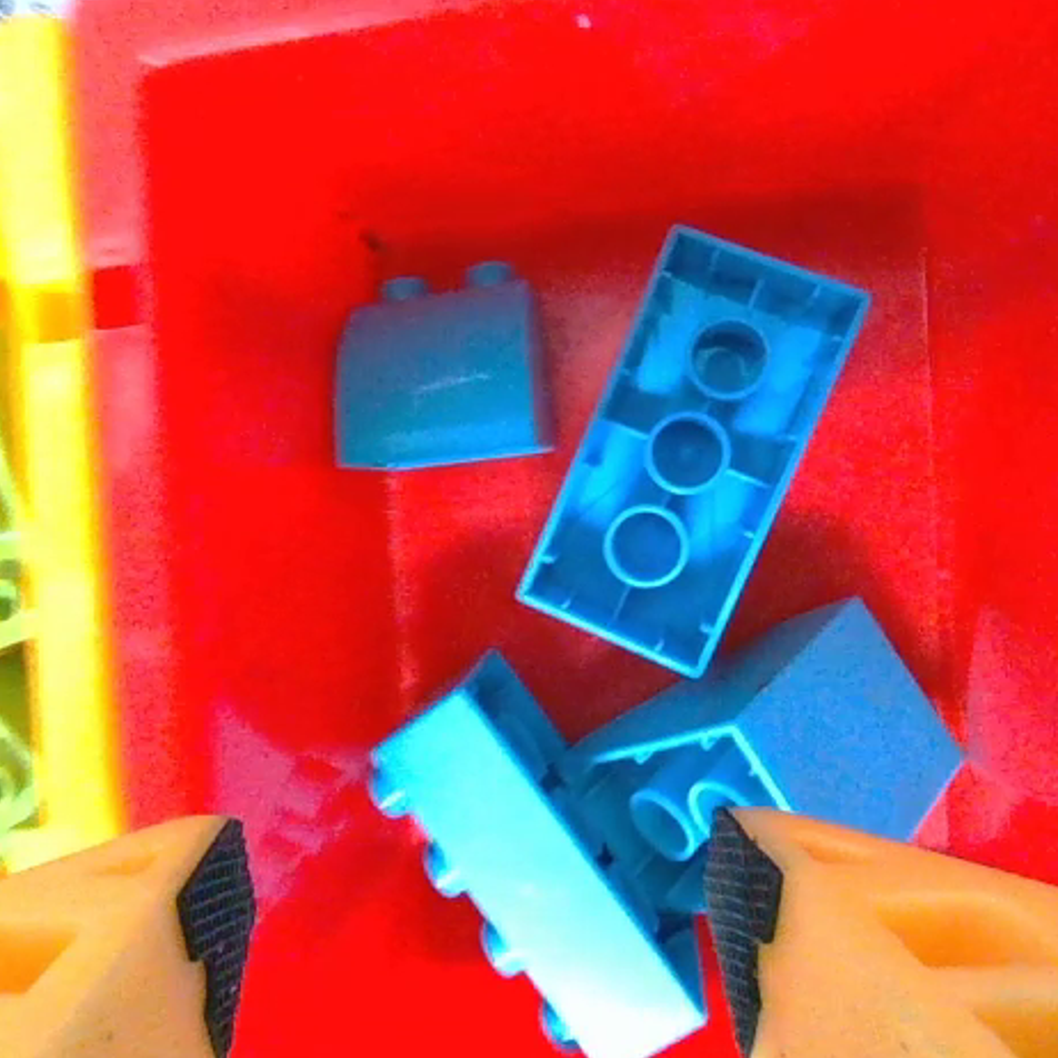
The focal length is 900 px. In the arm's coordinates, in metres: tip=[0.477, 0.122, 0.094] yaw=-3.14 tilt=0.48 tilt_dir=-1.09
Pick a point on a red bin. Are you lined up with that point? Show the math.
Red bin: at (303, 101)
Spot straight below the gripper: (568, 694)
Gap right in the picture ≈ -0.023 m
Gap up in the picture ≈ 0.086 m
Picture right, in the arm's axes = (cos(yaw), sin(yaw)) = (cos(-3.14), sin(-3.14)) = (-1.000, -0.002)
Picture up, in the arm's axes = (-sin(yaw), cos(yaw)) = (0.002, -1.000)
Move = gap right · picture right + gap up · picture up = -0.023 · (-1.000, -0.002) + 0.086 · (0.002, -1.000) = (0.023, -0.086) m
New position = tip + move = (0.477, 0.122) + (0.023, -0.086) = (0.500, 0.036) m
Length of the move = √(0.023² + (-0.086)²) = 0.089 m
Lined up (within 0.02 m)? 0.089 ≥ 0.02, so no
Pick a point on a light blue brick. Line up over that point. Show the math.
Light blue brick: at (530, 882)
Spot straight below the gripper: (568, 694)
Gap right in the picture ≈ -0.002 m
Gap up in the picture ≈ -0.023 m
Picture right, in the arm's axes = (cos(yaw), sin(yaw)) = (cos(-3.14), sin(-3.14)) = (-1.000, -0.002)
Picture up, in the arm's axes = (-sin(yaw), cos(yaw)) = (0.002, -1.000)
Move = gap right · picture right + gap up · picture up = -0.002 · (-1.000, -0.002) + (-0.023) · (0.002, -1.000) = (0.002, 0.023) m
New position = tip + move = (0.477, 0.122) + (0.002, 0.023) = (0.479, 0.145) m
Length of the move = √(0.002² + 0.023²) = 0.023 m
Lined up already (within 0.02 m)? 0.023 ≥ 0.02, so no
